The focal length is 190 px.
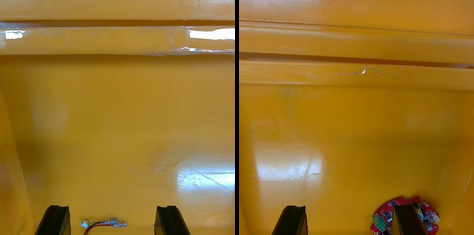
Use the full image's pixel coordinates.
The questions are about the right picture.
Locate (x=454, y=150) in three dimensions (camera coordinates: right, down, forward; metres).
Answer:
(0.117, 0.040, 0.231)

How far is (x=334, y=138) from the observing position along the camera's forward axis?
0.215 meters

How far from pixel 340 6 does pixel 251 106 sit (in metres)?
0.130

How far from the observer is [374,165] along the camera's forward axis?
0.232m

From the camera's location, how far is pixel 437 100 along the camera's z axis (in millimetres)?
205

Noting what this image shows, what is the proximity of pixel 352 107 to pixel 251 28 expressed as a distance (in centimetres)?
11.6

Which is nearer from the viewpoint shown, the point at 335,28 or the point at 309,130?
the point at 335,28

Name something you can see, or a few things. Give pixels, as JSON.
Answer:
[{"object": "board", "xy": [400, 201]}]

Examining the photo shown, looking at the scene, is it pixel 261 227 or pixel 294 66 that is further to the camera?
pixel 261 227

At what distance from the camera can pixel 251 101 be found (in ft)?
0.635

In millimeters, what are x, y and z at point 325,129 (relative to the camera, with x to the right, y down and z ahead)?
(-34, 14, 211)

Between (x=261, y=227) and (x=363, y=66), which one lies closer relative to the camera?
(x=363, y=66)

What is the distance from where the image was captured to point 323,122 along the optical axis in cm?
20.7

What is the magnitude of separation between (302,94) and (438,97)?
0.465 feet

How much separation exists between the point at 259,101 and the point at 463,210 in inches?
11.59

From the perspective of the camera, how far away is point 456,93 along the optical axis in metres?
0.203

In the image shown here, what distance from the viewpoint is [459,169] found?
24.2 cm

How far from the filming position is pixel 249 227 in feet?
0.849
